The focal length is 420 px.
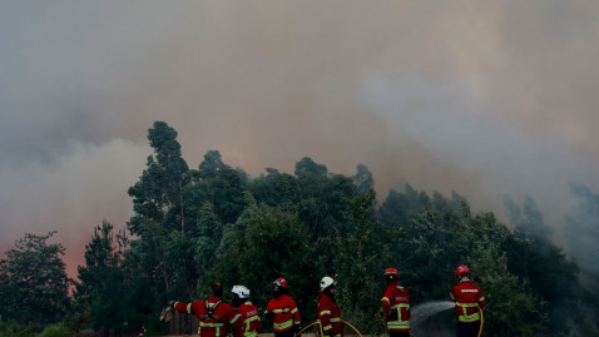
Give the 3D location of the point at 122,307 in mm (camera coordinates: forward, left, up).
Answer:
(43280, 17760, -14014)

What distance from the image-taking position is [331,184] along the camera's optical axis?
50.1m

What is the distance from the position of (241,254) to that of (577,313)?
4369 centimetres

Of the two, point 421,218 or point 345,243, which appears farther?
point 421,218

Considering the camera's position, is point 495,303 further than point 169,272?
No

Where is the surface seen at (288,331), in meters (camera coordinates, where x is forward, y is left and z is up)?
(8.30, 0.20, -3.21)

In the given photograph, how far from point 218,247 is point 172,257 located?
1233 centimetres

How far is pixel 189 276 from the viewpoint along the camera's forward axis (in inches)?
1976

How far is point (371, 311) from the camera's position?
73.0ft

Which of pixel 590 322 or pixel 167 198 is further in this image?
pixel 167 198

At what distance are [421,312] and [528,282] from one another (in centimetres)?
1228

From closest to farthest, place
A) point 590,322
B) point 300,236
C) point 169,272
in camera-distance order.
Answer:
point 300,236
point 590,322
point 169,272

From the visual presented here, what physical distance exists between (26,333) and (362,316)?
556 inches

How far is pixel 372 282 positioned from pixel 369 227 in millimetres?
3299

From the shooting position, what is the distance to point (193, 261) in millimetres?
50075

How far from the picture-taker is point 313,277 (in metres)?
27.2

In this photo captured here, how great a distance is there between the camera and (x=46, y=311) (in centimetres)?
6206

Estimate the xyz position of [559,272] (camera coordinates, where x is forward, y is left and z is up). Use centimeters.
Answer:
(4991, -3197, -1285)

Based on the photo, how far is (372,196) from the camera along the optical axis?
25783 mm

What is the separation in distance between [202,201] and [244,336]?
46316mm

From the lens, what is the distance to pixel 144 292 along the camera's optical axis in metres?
44.8

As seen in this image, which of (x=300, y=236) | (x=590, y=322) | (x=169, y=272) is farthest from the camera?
(x=169, y=272)

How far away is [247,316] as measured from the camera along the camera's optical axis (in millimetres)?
7943
